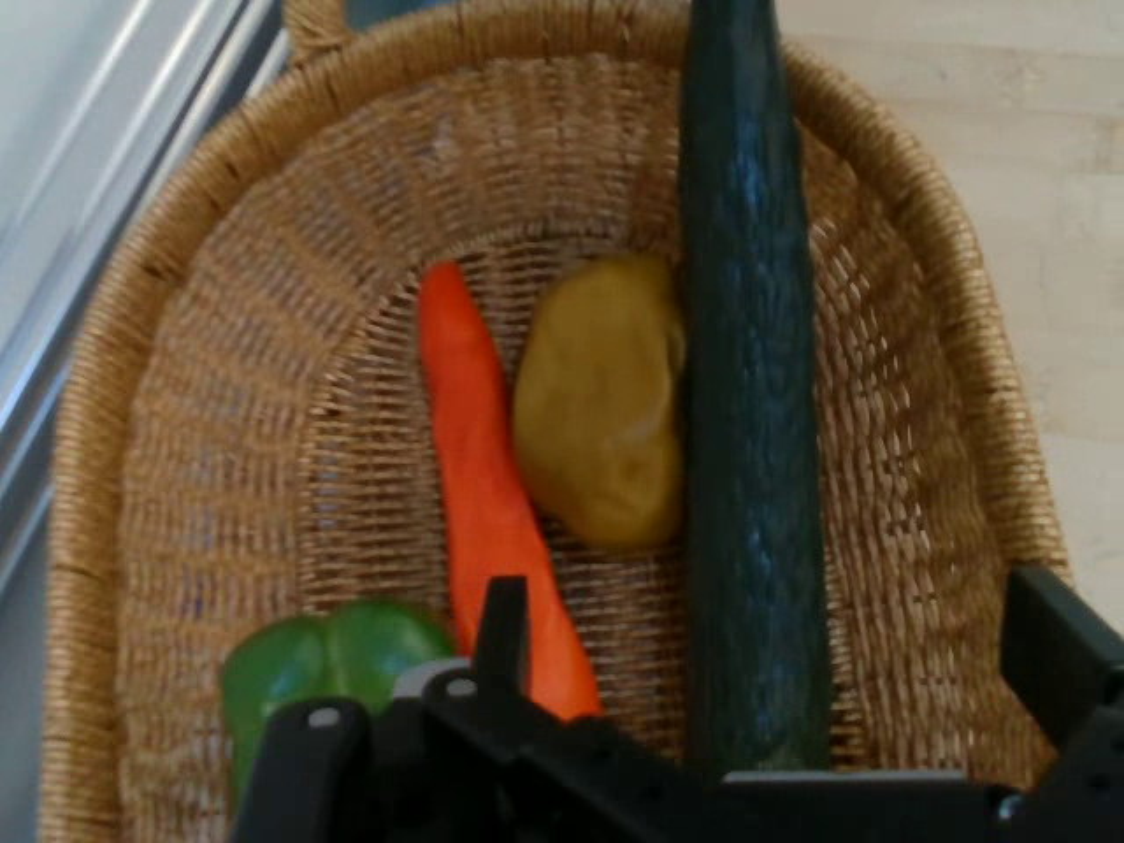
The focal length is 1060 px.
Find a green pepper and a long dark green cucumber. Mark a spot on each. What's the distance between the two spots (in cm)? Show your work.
Green pepper: pixel (353, 654), depth ≈ 26.6 cm
Long dark green cucumber: pixel (759, 666), depth ≈ 27.6 cm
Gap across the image ≈ 10.3 cm
Depth gap = 27.6 − 26.6 = 1.0 cm
Total distance = √(gap across the image² + depth gap²) = √(10.3² + 1.0²) = 10.3 cm
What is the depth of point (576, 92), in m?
0.354
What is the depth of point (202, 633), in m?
0.336
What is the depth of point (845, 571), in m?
0.324
